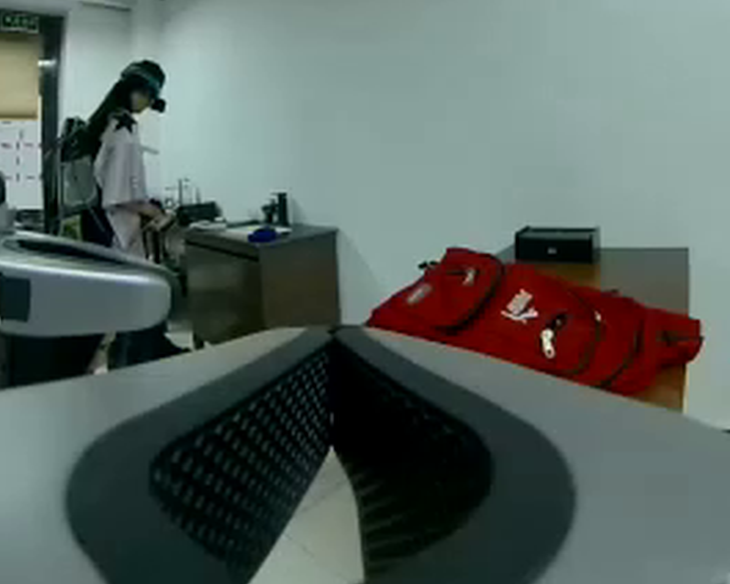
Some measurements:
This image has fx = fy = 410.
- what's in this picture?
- an office-like room seen past a gripper's dark jaws, with a red bag on the right and a person standing by a desk on the left.
- Say the depth of the spot at (599, 86).
- The depth is 1.135 m.
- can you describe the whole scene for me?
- the gripper's grey and black jaws fill the bottom of the view, with a bit of pale tiled floor showing between them. on the right, a red bag with white markings lies in front of a black box on a brown surface. in the back left, someone with long dark hair and headgear stands by a desk with a few things on it, against a plain pale wall.
- quick check: the spot at (612, 73) or the spot at (172, 15) closer to cam?
- That would be the spot at (612, 73).
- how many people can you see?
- just one
- Can you tell me which is farther away, the spot at (100, 304) or the spot at (70, 12)?
- The spot at (70, 12) is deeper.
- Is it the spot at (307, 95) or the backpack at pixel (535, 320) that's closer to the camera?
- the backpack at pixel (535, 320)
